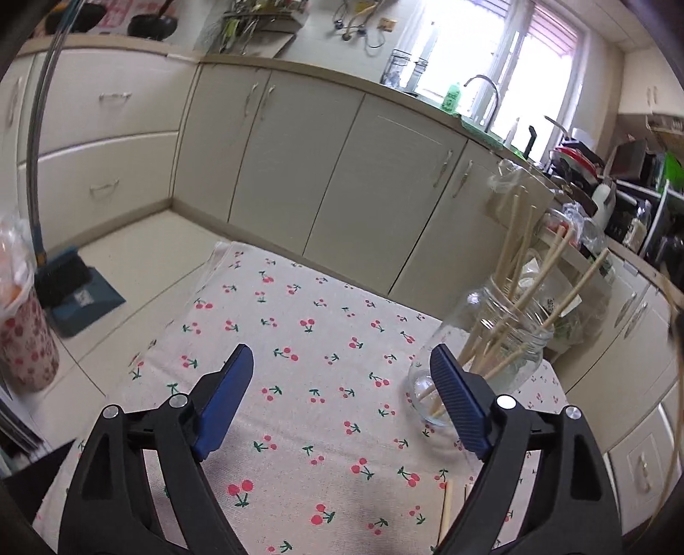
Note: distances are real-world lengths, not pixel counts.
Input: Straight-line distance, the spot at pixel (192, 339) to the spot at pixel (369, 449)? Reply in plain English.
Output: Looks like 14.6 centimetres.
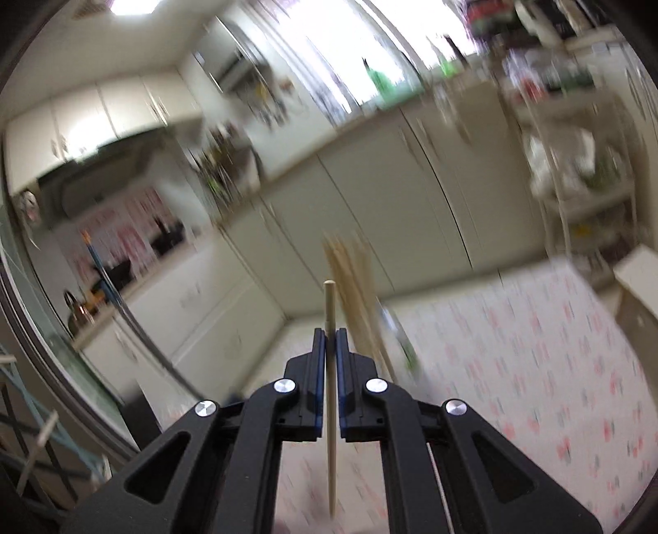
Input: Straight-line distance, the spot at pixel (332, 201) to the spot at pixel (288, 84)? Reply in plain English.
Output: Looks like 94.4 centimetres.
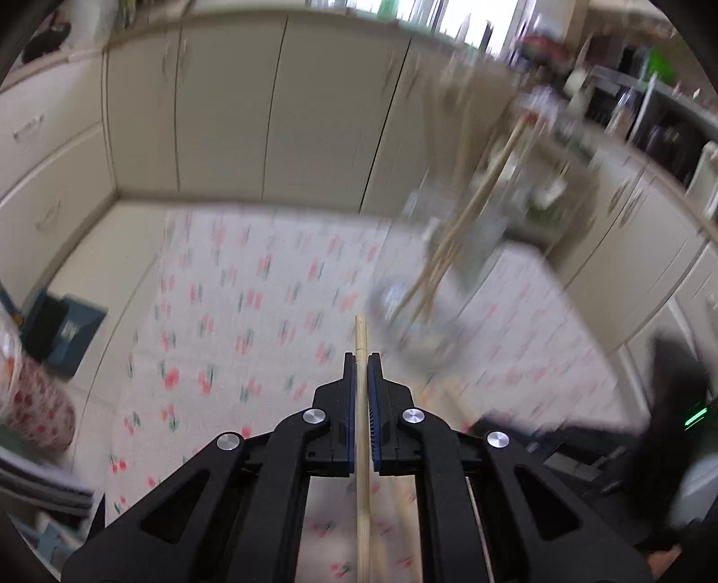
Input: Straight-line distance, the spot at pixel (378, 103) to the spot at pixel (162, 109)? Reply in plain English.
Output: Looks like 76.8 centimetres.
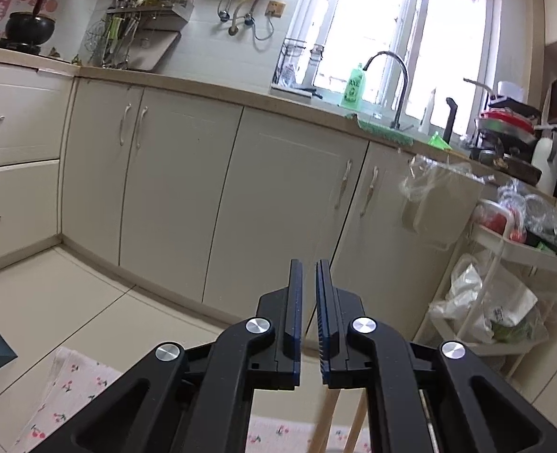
Input: Straight-line distance, the spot at pixel (211, 223) to the spot at pixel (213, 20)? Reply in plain English.
Output: Looks like 109.6 centimetres.
